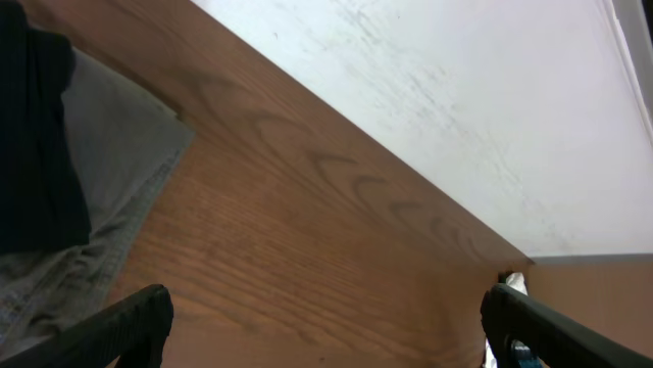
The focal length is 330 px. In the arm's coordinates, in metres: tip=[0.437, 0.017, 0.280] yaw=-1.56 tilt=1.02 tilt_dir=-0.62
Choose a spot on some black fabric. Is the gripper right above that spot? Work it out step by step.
Black fabric: at (44, 213)
Going straight down, the gripper lands at: (113, 290)
Gap right in the picture ≈ -0.057 m
Gap up in the picture ≈ 0.052 m
Picture right, in the arm's axes = (cos(yaw), sin(yaw)) = (cos(-1.56), sin(-1.56)) = (0.011, -1.000)
Picture up, in the arm's axes = (-sin(yaw), cos(yaw)) = (1.000, 0.011)
Move = gap right · picture right + gap up · picture up = -0.057 · (0.011, -1.000) + 0.052 · (1.000, 0.011) = (0.051, 0.058) m
Goal = tip + move = (0.437, 0.017) + (0.051, 0.058) = (0.488, 0.075) m
Length of the move = √(0.051² + 0.058²) = 0.077 m
Lined up (within 0.02 m)? 0.077 ≥ 0.02, so no
